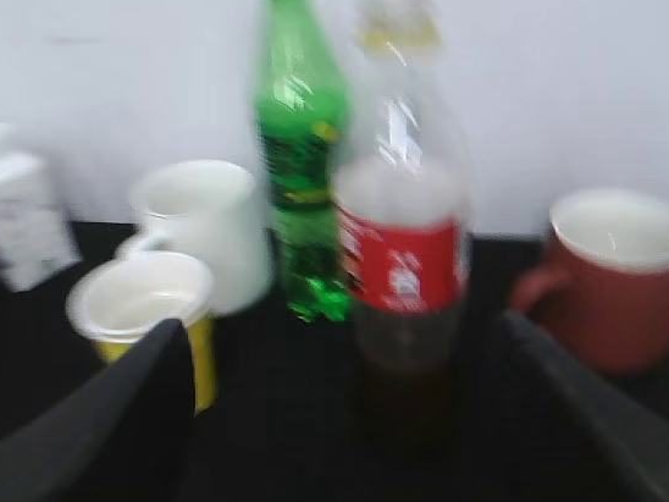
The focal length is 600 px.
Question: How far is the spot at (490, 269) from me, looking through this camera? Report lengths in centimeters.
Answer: About 51.8 cm.

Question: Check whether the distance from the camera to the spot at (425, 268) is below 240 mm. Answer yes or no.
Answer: No.

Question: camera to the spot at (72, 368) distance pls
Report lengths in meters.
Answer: About 0.474 m.

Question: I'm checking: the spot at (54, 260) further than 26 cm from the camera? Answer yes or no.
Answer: Yes.

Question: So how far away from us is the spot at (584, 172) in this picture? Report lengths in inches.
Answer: About 20.6 in.

